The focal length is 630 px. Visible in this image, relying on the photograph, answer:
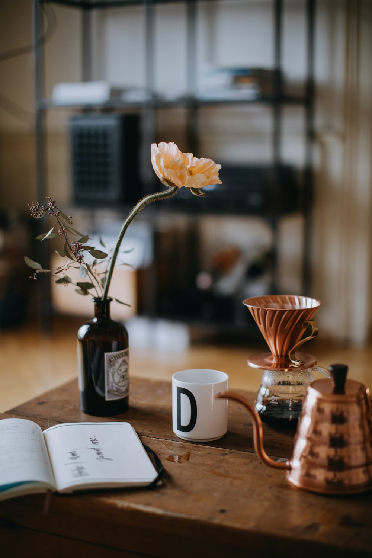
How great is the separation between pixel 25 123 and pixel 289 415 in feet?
10.4

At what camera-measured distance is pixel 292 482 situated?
0.91 m

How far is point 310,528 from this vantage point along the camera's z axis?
802 mm

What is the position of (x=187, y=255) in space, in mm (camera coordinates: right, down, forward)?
(9, -132, 3549)

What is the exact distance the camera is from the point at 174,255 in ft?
11.6

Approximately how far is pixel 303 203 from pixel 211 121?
2.32 feet

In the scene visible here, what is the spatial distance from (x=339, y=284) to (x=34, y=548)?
8.11ft

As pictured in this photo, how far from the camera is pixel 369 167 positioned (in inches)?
120

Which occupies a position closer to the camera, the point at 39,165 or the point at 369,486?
the point at 369,486

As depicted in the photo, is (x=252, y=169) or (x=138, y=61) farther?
(x=138, y=61)

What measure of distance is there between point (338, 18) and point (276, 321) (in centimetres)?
239

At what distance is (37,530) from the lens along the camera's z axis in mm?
933

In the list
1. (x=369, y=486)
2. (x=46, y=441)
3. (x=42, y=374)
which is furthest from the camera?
(x=42, y=374)

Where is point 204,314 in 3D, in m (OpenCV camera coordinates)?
(0.09, 0.18, 3.11)

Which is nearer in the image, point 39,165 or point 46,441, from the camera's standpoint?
point 46,441

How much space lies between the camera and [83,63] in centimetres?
363

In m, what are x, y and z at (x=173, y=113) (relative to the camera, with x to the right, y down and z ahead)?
(-0.07, -0.92, 3.47)

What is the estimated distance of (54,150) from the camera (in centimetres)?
380

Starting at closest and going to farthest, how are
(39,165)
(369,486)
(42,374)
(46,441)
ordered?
(369,486) < (46,441) < (42,374) < (39,165)

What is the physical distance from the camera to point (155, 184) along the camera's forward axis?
315 centimetres

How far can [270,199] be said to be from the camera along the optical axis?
2.90 m

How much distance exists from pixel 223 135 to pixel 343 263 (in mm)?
938

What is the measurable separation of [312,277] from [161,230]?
872mm
